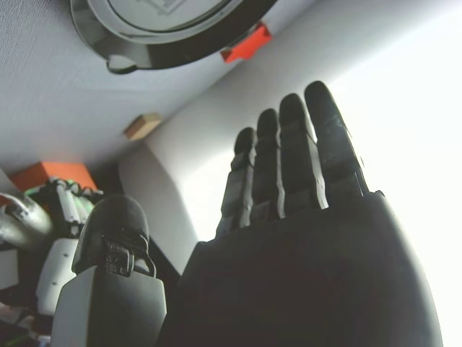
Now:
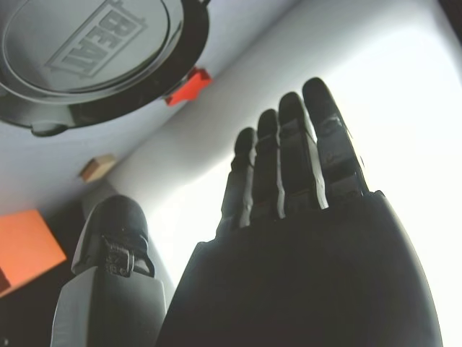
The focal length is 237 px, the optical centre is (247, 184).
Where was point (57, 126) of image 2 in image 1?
[129, 65]
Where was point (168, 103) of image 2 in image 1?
[225, 58]
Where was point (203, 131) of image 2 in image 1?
[250, 95]
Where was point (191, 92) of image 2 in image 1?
[250, 48]
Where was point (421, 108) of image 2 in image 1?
out of view
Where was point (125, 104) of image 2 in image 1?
[191, 51]
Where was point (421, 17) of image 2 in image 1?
out of view
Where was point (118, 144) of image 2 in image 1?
[165, 103]
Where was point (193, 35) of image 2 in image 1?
out of view
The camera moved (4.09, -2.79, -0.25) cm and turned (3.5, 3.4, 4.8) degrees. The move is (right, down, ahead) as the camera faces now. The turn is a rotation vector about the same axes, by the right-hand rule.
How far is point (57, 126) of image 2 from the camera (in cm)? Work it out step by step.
Same point in image 1: (129, 65)
Lens distortion: small
With the camera's turn undone = (129, 65) rotated by (-3.5, -3.4, -4.8) degrees = (105, 90)
Parallax in x = 105 - 57 = 48 px
Pixels from centre = 105 - 247 = -142 px
Depth = (focal length * move right - pixels from centre * move ahead) / parallax = (237 * 4.09 - (-142) * (-0.25)) / 48 = (969.33 - 35.5) / 48 = 933.83 / 48 = 19.5 cm
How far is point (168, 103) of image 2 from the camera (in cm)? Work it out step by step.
Same point in image 1: (225, 58)
Lens distortion: small
With the camera's turn undone = (225, 58) rotated by (-3.5, -3.4, -4.8) degrees = (202, 78)
Parallax in x = 202 - 168 = 34 px
Pixels from centre = 202 - 247 = -45 px
Depth = (focal length * move right - pixels from centre * move ahead) / parallax = (237 * 4.09 - (-45) * (-0.25)) / 34 = (969.33 - 11.25) / 34 = 958.08 / 34 = 28.2 cm
